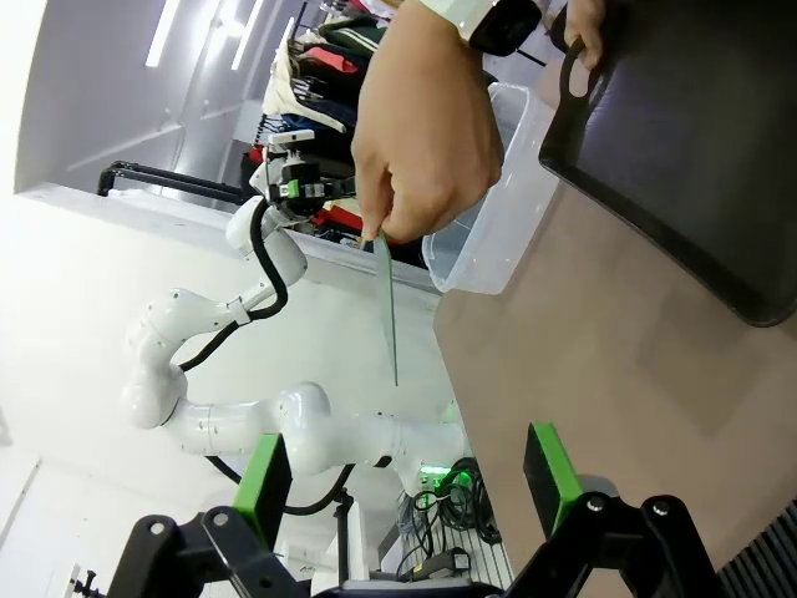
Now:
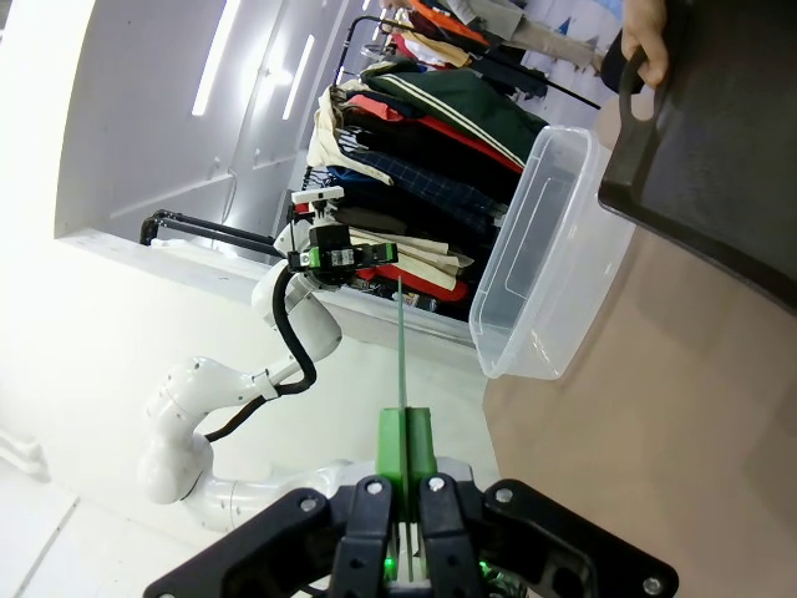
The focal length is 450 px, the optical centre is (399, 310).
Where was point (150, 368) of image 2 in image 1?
[109, 316]
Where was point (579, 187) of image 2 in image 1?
[517, 134]
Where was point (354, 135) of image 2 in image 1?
[308, 84]
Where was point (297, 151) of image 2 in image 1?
[243, 101]
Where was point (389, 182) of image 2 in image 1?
[341, 129]
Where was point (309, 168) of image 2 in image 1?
[264, 116]
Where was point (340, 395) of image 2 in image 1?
[294, 334]
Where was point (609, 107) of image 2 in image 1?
[552, 68]
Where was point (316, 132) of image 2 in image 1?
[273, 82]
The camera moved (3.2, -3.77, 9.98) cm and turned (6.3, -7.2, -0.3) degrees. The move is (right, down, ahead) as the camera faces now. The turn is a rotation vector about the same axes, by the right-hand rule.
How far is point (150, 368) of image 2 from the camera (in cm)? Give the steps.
Same point in image 1: (109, 316)
Lens distortion: too large to triangulate
Depth ≈ 190.2 cm
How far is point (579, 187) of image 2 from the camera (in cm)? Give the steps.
Same point in image 1: (517, 134)
Lens distortion: too large to triangulate
Depth ≈ 43.6 cm
